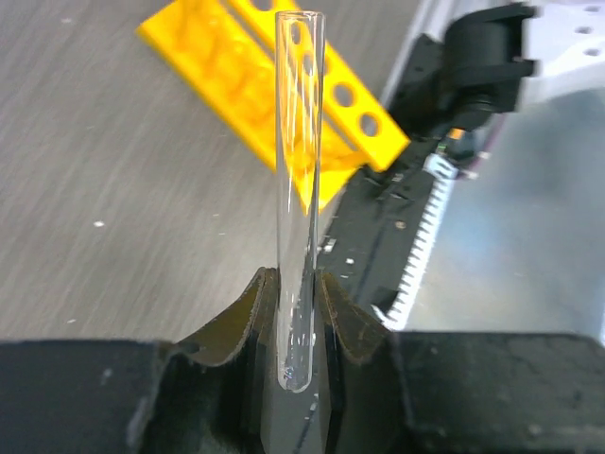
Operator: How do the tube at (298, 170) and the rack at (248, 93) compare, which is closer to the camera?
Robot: tube
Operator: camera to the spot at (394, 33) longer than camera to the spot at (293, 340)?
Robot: Yes.
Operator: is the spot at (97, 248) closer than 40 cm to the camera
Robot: Yes.
